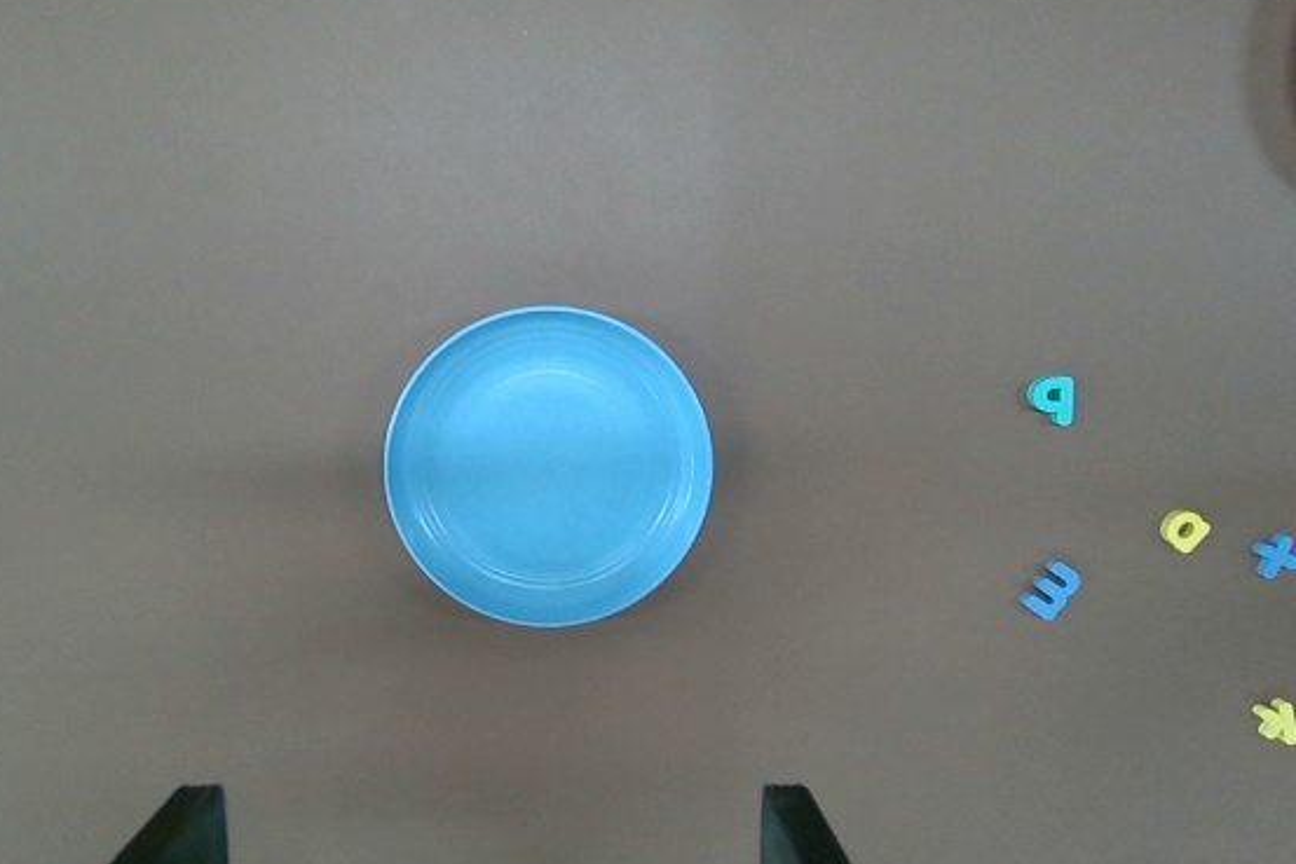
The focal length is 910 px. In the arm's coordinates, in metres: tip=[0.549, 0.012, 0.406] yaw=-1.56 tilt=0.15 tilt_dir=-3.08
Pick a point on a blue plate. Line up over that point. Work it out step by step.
Blue plate: pixel (549, 446)
Where the gripper would land: (530, 409)
Error right in the image ≈ 0.012 m
Error up in the image ≈ -0.023 m
Image right, in the arm's axes = (cos(yaw), sin(yaw)) = (cos(-1.56), sin(-1.56)) = (0.011, -1.000)
Image up, in the arm's axes = (-sin(yaw), cos(yaw)) = (1.000, 0.011)
Move = error right × image right + error up × image up = 0.012 × (0.011, -1.000) + (-0.023) × (1.000, 0.011) = (-0.023, -0.012) m
Goal = tip + move = (0.549, 0.012) + (-0.023, -0.012) = (0.526, 0.000) m
Length of the move = √((-0.023)² + (-0.012)²) = 0.026 m
Lined up before moving (within 0.02 m)? 0.026 ≥ 0.02, so no
